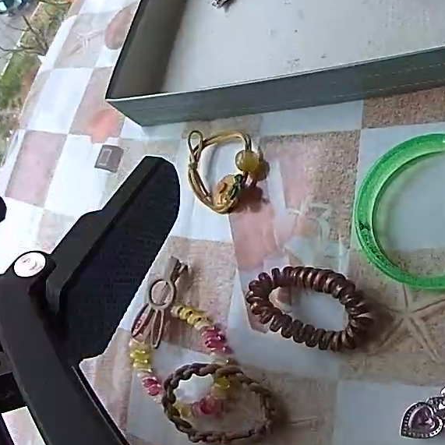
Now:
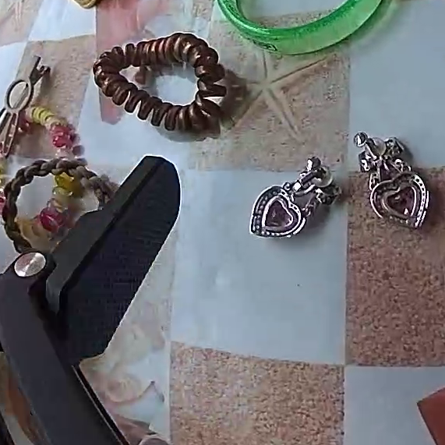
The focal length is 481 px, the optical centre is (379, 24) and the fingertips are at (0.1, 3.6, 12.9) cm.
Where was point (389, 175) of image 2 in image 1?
out of view
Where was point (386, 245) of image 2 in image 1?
out of view
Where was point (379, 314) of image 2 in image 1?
out of view
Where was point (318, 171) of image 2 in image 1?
out of view
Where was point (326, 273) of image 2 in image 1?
out of view
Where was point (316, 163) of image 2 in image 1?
out of view
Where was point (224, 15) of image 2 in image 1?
[364, 251]
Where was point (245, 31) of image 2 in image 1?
[386, 271]
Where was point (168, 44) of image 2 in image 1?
[317, 278]
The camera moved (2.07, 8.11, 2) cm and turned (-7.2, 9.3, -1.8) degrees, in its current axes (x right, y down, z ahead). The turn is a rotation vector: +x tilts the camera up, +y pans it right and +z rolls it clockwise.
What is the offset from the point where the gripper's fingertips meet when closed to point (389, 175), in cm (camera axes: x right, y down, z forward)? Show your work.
In image 1: out of view, so can't triangulate
Depth by eye ≈ 14.7 cm
Right of the camera ≈ 0.3 cm
Down from the camera ≈ 4.8 cm
Offset = (right, down, depth) − fingertips = (0.3, 4.8, 14.7) − (0.1, 3.6, 12.9) = (0.2, 1.2, 1.8) cm
Would closing now pinch that exact spot? maybe
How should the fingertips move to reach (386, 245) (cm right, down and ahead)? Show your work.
In image 1: out of view, so can't triangulate
Depth by eye ≈ 14.1 cm
Right of the camera ≈ 0.2 cm
Down from the camera ≈ 7.0 cm
Offset = (right, down, depth) − fingertips = (0.2, 7.0, 14.1) − (0.1, 3.6, 12.9) = (0.1, 3.4, 1.2) cm
Would closing now pinch that exact spot? no
